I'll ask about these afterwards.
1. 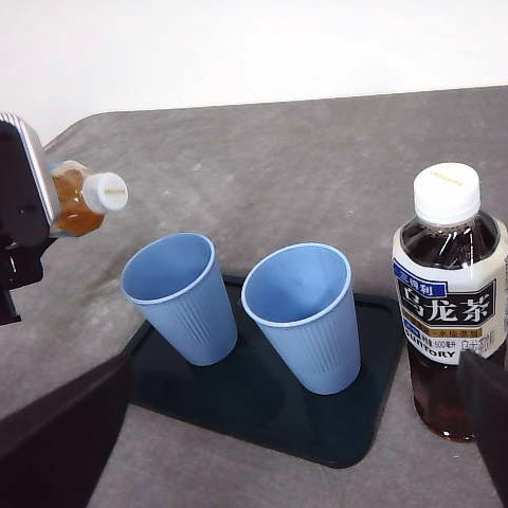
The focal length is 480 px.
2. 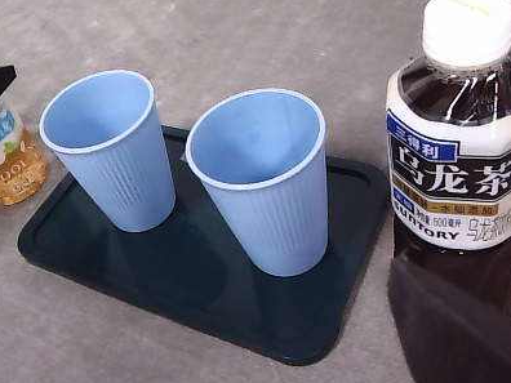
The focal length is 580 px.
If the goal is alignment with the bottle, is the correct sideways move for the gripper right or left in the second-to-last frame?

right

